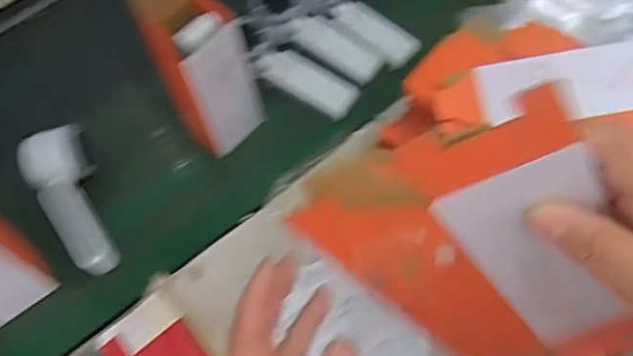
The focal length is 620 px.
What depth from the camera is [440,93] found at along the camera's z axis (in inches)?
19.94

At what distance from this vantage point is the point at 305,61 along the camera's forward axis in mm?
715

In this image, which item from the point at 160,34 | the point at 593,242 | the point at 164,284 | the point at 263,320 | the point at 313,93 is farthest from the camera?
the point at 313,93

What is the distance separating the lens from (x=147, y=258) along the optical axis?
0.731 m

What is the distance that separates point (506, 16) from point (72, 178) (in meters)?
0.492

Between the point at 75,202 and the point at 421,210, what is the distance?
0.504 m

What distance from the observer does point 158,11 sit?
1.818ft

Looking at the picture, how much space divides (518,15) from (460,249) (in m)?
0.474

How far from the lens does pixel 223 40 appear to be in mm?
580

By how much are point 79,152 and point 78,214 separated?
6.7 centimetres

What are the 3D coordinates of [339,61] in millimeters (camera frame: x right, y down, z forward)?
(27, -137, 728)

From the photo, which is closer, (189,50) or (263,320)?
(263,320)

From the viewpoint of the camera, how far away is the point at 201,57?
566 millimetres

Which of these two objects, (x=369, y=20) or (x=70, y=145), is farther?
(x=369, y=20)

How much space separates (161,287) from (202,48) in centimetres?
23.5

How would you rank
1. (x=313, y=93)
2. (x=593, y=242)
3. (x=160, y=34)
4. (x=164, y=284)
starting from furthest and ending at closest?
(x=313, y=93) > (x=164, y=284) > (x=160, y=34) > (x=593, y=242)

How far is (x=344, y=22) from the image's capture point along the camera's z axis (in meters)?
0.744

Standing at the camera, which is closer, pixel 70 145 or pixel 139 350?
pixel 139 350

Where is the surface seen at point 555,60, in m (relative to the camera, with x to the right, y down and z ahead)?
(0.194, -0.096, 0.493)

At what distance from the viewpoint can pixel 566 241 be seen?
245 millimetres

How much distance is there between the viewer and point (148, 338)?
603 mm

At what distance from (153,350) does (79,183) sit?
202 millimetres

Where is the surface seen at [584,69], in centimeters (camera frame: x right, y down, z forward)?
(21.9, -8.8, 49.6)
